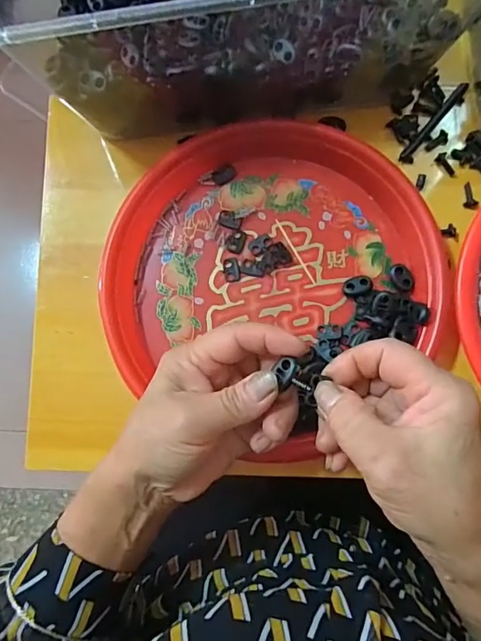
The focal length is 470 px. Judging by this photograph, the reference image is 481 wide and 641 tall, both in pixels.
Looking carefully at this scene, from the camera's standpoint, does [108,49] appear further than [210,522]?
No

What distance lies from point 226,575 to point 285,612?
0.111 m

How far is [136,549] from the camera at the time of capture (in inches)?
11.15

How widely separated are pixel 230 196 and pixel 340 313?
0.122 meters

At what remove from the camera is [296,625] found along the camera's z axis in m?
0.226

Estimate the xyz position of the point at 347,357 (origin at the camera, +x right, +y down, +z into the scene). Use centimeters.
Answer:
(5.6, 1.9, 24.5)

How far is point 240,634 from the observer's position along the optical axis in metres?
0.217

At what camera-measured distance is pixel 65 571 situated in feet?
0.886

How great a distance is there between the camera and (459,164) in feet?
1.156

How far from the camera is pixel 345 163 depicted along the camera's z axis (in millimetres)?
350

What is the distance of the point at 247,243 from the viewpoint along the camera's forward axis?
352 mm

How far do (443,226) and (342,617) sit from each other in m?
0.267

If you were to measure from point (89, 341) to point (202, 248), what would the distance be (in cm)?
11.5

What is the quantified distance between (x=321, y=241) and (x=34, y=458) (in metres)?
0.271

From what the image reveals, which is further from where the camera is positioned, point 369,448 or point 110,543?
point 110,543

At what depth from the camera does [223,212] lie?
35.5 cm

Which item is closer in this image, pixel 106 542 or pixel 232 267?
pixel 106 542

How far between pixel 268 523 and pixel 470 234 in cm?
27.1

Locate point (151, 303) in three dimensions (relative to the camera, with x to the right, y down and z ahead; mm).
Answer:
(-67, -13, 353)

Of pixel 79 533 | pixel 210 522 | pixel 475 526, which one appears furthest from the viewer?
pixel 210 522

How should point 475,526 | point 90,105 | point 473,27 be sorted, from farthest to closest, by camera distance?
1. point 473,27
2. point 90,105
3. point 475,526

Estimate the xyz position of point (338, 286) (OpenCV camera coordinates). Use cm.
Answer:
(7.2, -2.5, 34.5)

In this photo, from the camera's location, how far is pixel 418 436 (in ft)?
0.704
